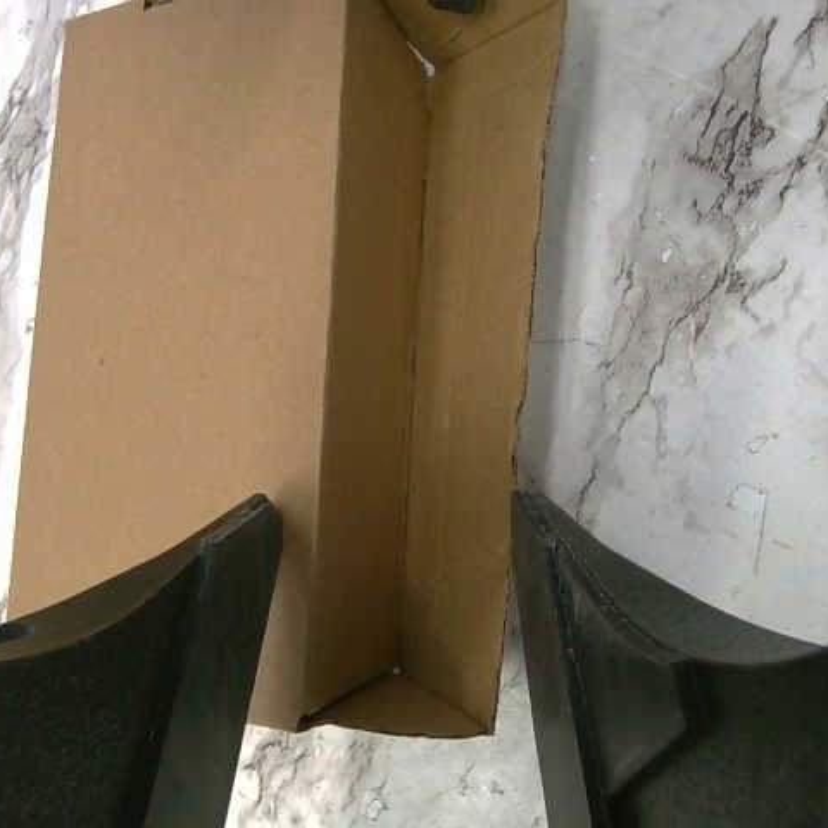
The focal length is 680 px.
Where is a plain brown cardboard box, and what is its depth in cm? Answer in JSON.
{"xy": [288, 263], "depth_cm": 15.5}
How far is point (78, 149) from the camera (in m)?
0.18
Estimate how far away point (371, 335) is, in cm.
16.5
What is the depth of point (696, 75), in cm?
17.2
